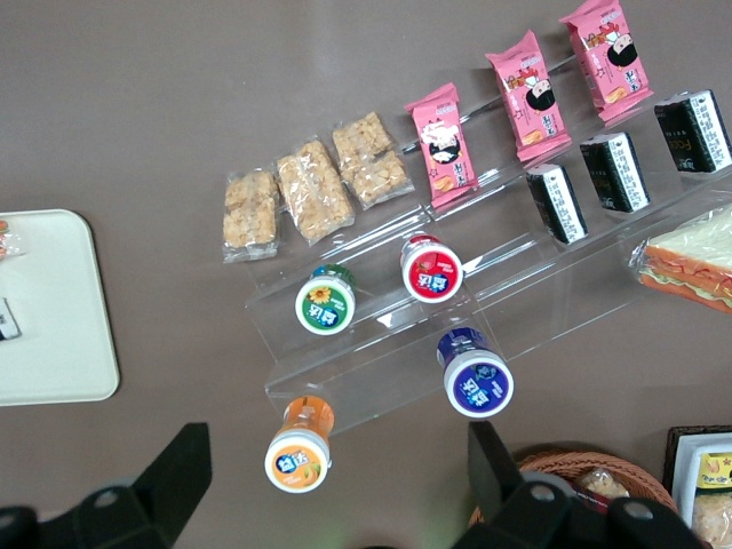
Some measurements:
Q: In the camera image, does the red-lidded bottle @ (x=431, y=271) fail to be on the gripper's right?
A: no
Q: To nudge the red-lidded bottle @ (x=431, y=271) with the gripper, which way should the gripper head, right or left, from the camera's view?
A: right
